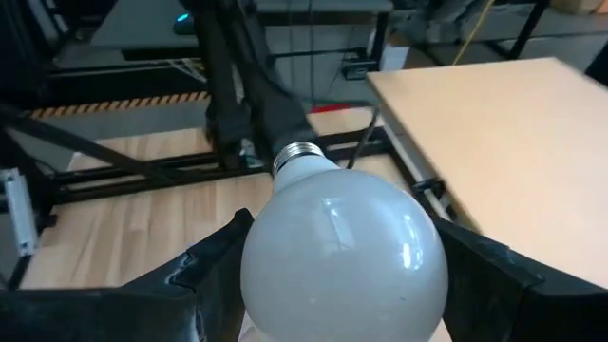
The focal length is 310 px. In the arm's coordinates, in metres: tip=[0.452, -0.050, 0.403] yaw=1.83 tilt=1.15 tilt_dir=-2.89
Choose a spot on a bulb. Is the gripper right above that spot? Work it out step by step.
Bulb: pixel (343, 252)
Going straight down, the gripper lands at: (337, 224)
Gap right in the image ≈ -0.003 m
Gap up in the image ≈ -0.026 m
Image right, in the arm's axes = (cos(yaw), sin(yaw)) = (cos(1.83), sin(1.83)) = (-0.256, 0.967)
Image up, in the arm's axes = (-sin(yaw), cos(yaw)) = (-0.967, -0.256)
Move = gap right × image right + gap up × image up = -0.003 × (-0.256, 0.967) + (-0.026) × (-0.967, -0.256) = (0.026, 0.004) m
Target = tip + move = (0.452, -0.050) + (0.026, 0.004) = (0.478, -0.046) m
Length of the move = √(0.026² + 0.004²) = 0.026 m
Lined up (within 0.02 m)? 0.026 ≥ 0.02, so no
